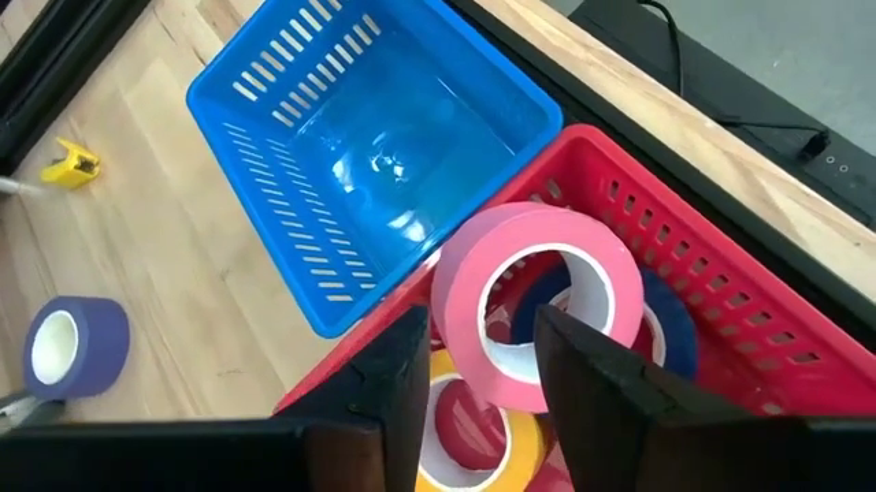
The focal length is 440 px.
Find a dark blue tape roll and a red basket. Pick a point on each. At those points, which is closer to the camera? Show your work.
Dark blue tape roll: at (77, 343), depth ≈ 26.1 cm
Red basket: at (783, 362), depth ≈ 12.9 cm
Depths: 12.9 < 26.1
Answer: red basket
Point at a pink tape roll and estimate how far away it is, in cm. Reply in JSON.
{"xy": [518, 230], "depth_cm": 12.1}
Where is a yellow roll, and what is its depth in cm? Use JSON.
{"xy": [524, 451], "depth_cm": 15.4}
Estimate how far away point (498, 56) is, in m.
0.15
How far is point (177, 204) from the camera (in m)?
0.29
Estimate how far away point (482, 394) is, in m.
0.12
